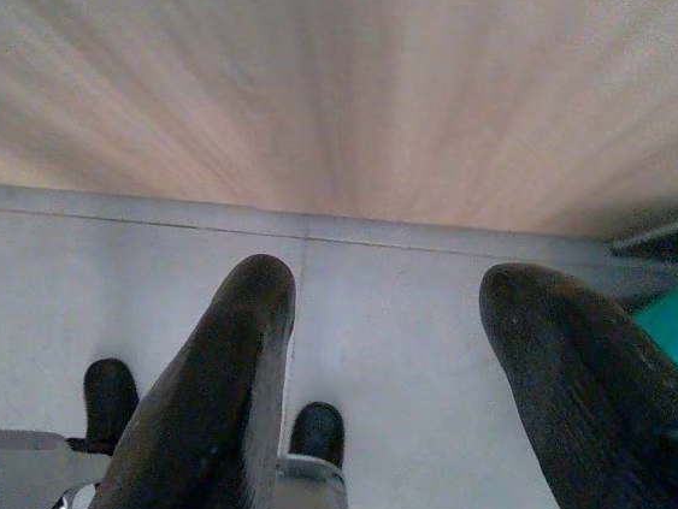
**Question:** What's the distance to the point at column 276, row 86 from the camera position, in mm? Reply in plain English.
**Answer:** The distance between the lens and the point at column 276, row 86 is 314 millimetres.

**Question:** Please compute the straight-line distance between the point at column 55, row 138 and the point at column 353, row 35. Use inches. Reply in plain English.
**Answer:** The straight-line distance between the point at column 55, row 138 and the point at column 353, row 35 is 14.0 inches.

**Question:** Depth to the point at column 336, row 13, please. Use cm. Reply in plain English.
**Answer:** Seen from the camera, the point at column 336, row 13 lies at a depth of 23.2 centimetres.

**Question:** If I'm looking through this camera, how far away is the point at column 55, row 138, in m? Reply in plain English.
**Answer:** In camera coordinates, the point at column 55, row 138 has a depth of 0.461 metres.

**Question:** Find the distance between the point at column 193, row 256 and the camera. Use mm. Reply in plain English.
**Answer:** The point at column 193, row 256 lies at roughly 675 millimetres from the camera.

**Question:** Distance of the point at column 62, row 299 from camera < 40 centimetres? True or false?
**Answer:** False

